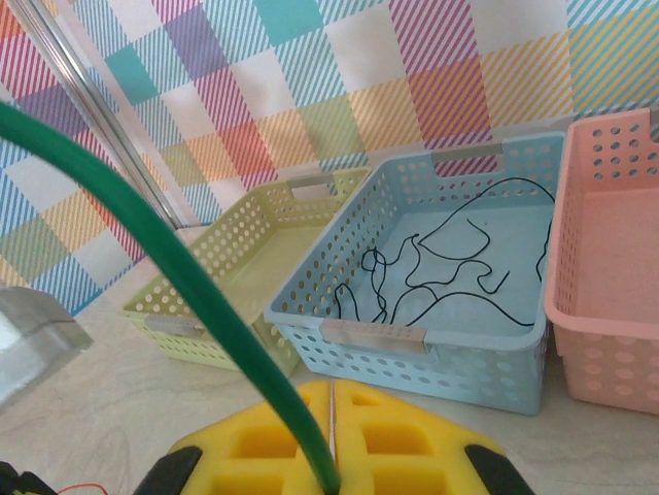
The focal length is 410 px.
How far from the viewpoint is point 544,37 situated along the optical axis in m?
0.421

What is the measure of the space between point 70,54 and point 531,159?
2.605 ft

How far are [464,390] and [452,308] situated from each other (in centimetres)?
10.4

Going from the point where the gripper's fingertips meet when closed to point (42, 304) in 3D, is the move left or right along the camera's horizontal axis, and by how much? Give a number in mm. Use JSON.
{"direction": "left", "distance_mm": 84}

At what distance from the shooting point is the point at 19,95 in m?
0.687

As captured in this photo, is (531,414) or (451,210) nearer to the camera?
(531,414)

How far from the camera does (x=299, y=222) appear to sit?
2.063ft

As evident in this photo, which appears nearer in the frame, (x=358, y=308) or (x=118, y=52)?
(x=358, y=308)

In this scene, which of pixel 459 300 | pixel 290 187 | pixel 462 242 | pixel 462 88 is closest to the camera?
pixel 459 300

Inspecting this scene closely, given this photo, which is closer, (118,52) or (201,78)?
(201,78)

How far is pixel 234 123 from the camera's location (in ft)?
2.214

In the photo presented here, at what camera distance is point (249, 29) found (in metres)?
0.562

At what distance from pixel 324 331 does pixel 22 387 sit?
0.201m

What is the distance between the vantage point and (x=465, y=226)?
1.547 ft

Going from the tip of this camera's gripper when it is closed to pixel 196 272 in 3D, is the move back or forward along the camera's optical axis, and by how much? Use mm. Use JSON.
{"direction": "back", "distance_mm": 50}

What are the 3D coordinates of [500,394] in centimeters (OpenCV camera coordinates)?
(11.6, 9.6, 26.5)

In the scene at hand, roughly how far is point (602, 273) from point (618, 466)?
16.7cm

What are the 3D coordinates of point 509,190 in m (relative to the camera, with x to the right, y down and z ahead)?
(0.211, -0.067, 0.461)

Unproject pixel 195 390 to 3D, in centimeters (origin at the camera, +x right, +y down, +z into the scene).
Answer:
(-13.4, 14.6, 41.7)

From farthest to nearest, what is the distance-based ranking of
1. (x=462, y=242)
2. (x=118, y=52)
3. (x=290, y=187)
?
(x=118, y=52) → (x=290, y=187) → (x=462, y=242)

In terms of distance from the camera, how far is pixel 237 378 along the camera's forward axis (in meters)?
0.406

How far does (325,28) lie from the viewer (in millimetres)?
515

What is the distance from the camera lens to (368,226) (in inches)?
18.69

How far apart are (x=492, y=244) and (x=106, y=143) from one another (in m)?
0.753

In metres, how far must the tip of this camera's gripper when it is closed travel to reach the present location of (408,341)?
0.170

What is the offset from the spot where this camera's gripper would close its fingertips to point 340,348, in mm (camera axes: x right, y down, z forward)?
(11, 43, 225)

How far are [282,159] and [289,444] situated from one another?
633mm
